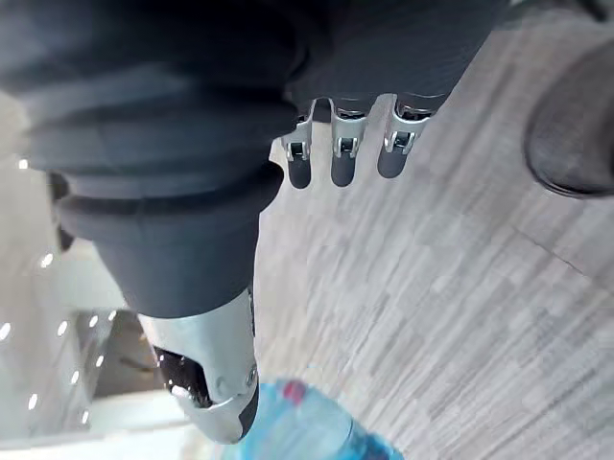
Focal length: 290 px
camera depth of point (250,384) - 8 centimeters
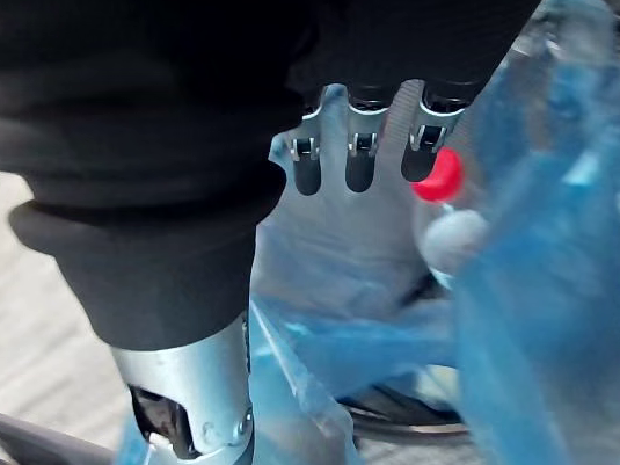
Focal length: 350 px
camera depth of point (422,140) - 15 centimeters
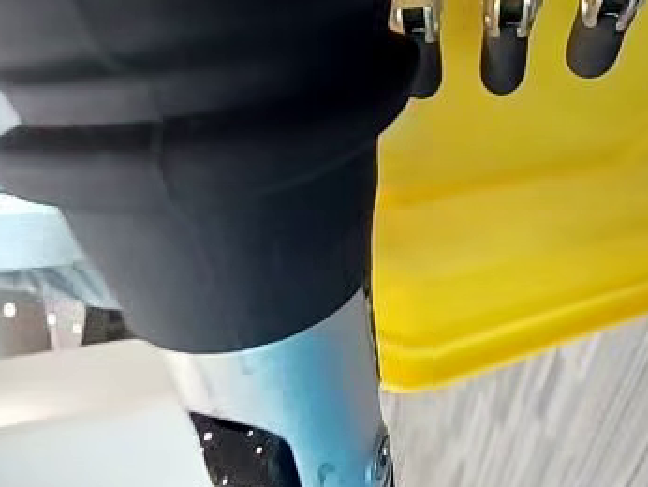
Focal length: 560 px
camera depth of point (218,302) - 7 centimeters
